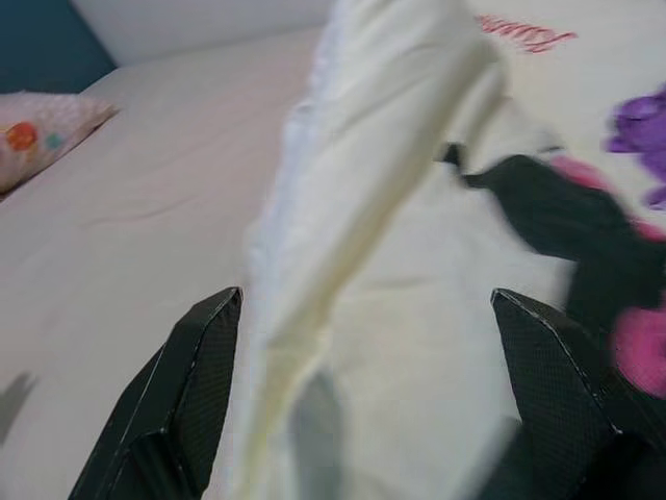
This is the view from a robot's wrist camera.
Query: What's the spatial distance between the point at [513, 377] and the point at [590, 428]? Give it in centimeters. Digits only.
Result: 3.2
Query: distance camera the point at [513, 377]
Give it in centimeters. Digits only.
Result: 10.2
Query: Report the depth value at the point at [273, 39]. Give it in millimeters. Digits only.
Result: 912
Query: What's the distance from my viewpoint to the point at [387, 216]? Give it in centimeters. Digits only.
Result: 18.6
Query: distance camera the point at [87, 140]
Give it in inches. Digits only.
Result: 37.0
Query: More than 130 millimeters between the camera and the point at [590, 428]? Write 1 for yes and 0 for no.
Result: 0
